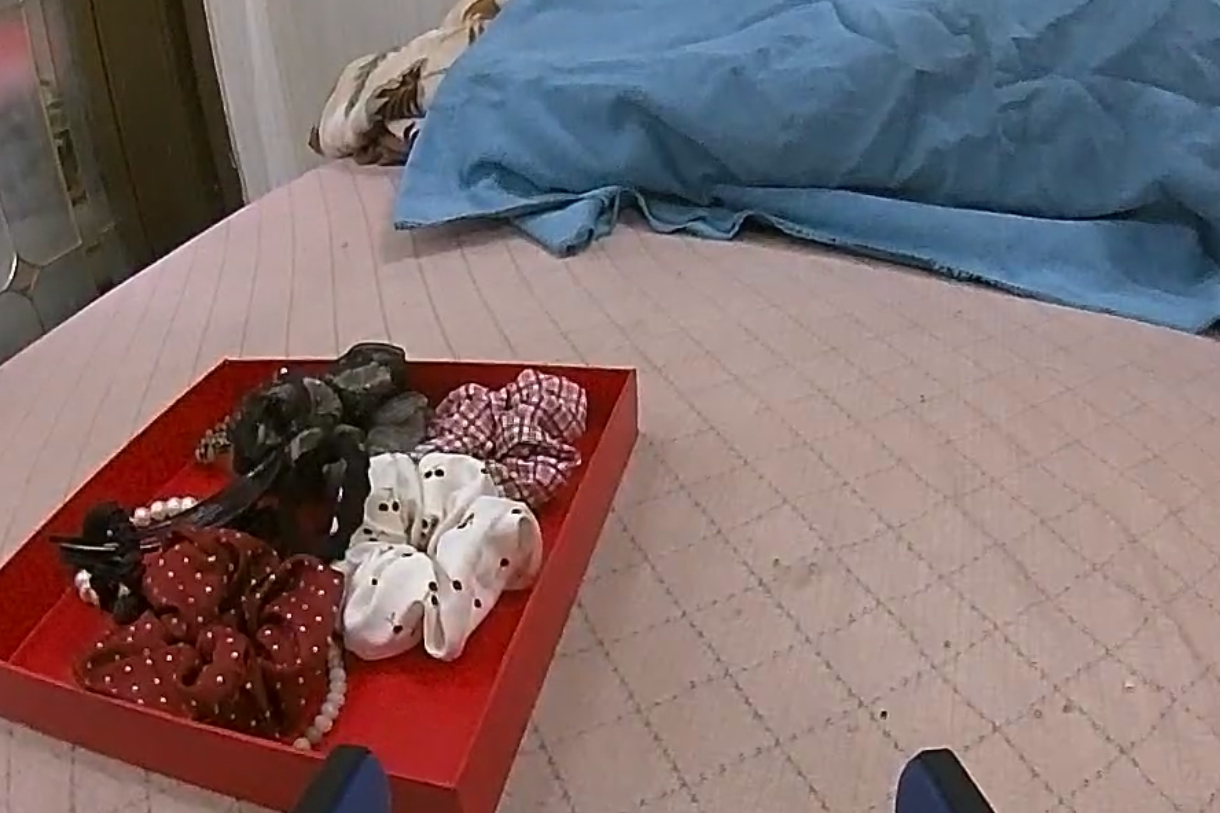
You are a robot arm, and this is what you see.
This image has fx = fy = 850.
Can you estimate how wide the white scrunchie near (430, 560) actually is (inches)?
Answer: 2.8 inches
